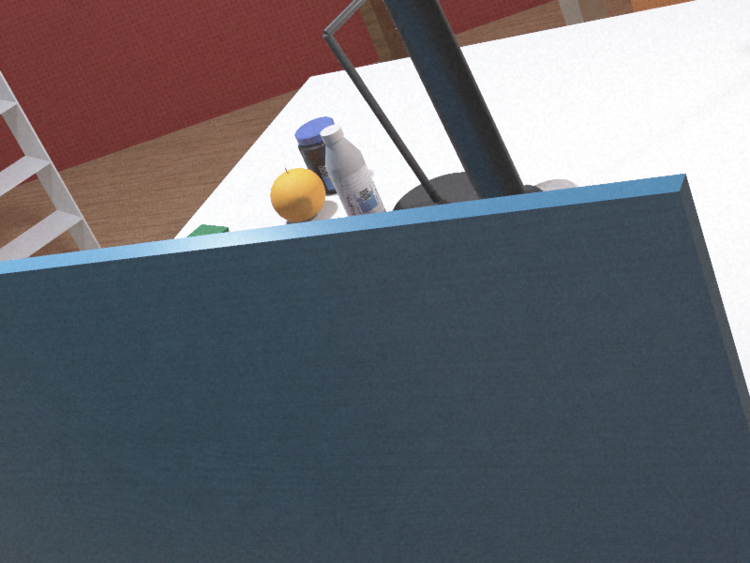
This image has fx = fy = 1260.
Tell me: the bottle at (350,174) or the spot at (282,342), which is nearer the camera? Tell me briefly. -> The spot at (282,342).
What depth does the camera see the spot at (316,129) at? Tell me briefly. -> I'd say 73.6 inches.
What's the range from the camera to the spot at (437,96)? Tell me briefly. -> The depth is 46.9 inches.
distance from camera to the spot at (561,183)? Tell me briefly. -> Approximately 63.0 inches.
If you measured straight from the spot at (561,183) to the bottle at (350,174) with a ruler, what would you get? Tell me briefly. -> Straight line: 11.6 inches.
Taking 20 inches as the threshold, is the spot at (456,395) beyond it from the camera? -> Yes
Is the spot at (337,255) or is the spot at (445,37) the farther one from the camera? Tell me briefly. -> The spot at (445,37) is the farther one.
